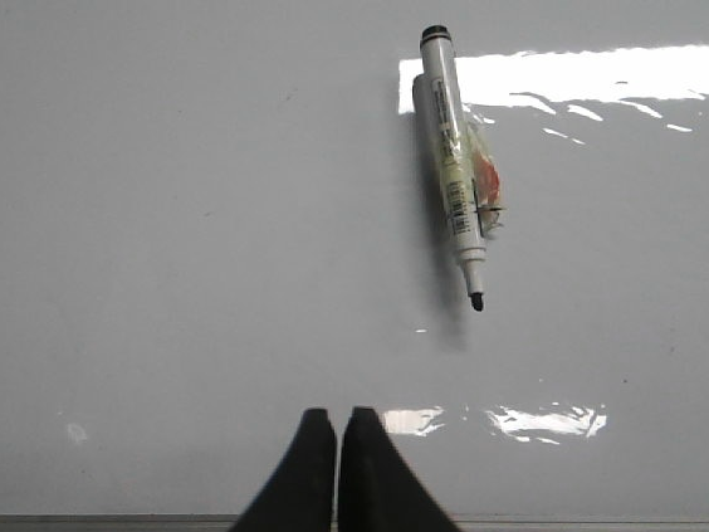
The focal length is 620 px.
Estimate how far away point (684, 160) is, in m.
0.30
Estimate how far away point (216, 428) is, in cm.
26.6
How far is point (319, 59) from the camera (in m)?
0.32
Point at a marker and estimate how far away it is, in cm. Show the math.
Location: (436, 93)
Opposite edges: (425, 30), (479, 310)
Size in pixels = sqrt((479 - 425)^2 + (310 - 30)^2) = 285 px
Physical size ≈ 13.5 cm
Distance from the camera = focal length * physical size / size in pixels = 620 * 13.5 / 285 = 29.4 cm
